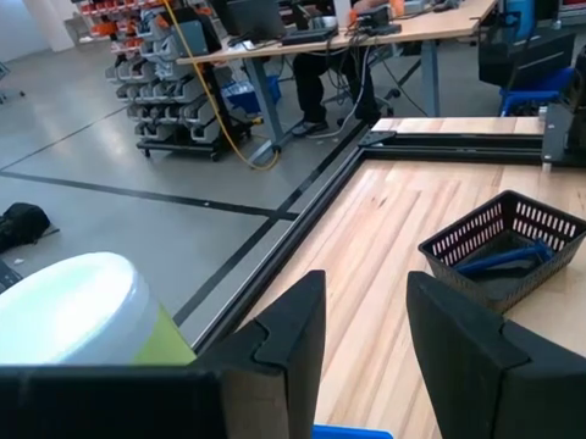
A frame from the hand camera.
<question>In what sideways direction, relative to this photo, does the black basket at pixel (x=513, y=221) have to be moved to line up with the gripper?</question>
<answer>left</answer>
<question>Hey, if I nudge the gripper 280 mm forward, are the fingertips going to end up past the black basket at pixel (x=513, y=221)? (yes/no)</question>
<answer>no</answer>
